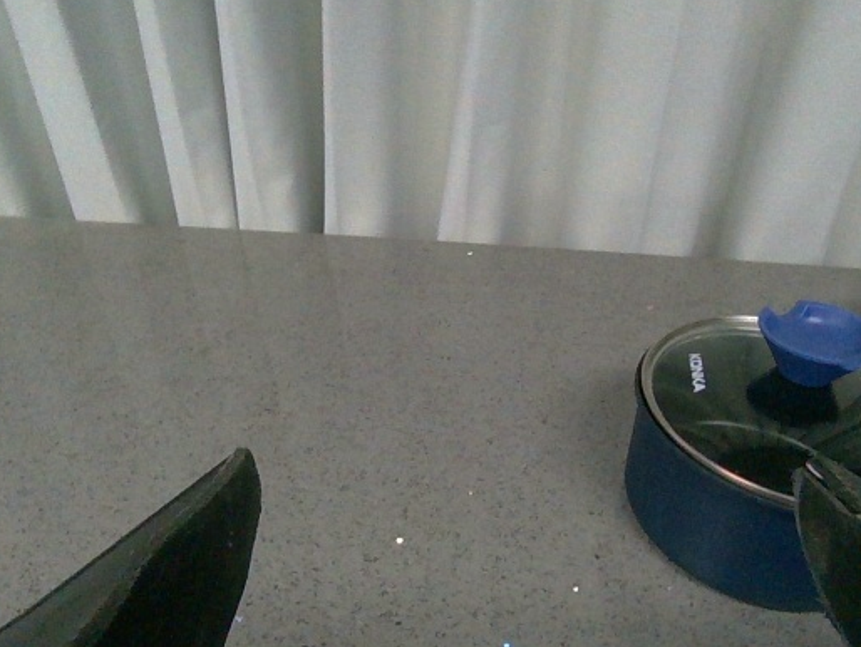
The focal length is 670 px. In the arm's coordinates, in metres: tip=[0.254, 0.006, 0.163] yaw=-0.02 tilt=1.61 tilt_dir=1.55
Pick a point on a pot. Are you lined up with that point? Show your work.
Pot: pixel (712, 503)
Going straight down, the gripper lands: below the picture
Offset right in the picture ≈ 0.124 m
Offset up in the picture ≈ 0.178 m
Picture right, in the arm's axes = (cos(yaw), sin(yaw)) = (cos(-0.02), sin(-0.02)) = (1.000, -0.020)
Picture up, in the arm's axes = (-sin(yaw), cos(yaw)) = (0.020, 1.000)
Move = offset right × picture right + offset up × picture up = 0.124 × (1.000, -0.020) + 0.178 × (0.020, 1.000) = (0.128, 0.176) m
Goal = tip + move = (0.254, 0.006) + (0.128, 0.176) = (0.382, 0.182) m
Length of the move = √(0.128² + 0.176²) = 0.218 m
Lined up (within 0.02 m)? 0.218 ≥ 0.02, so no
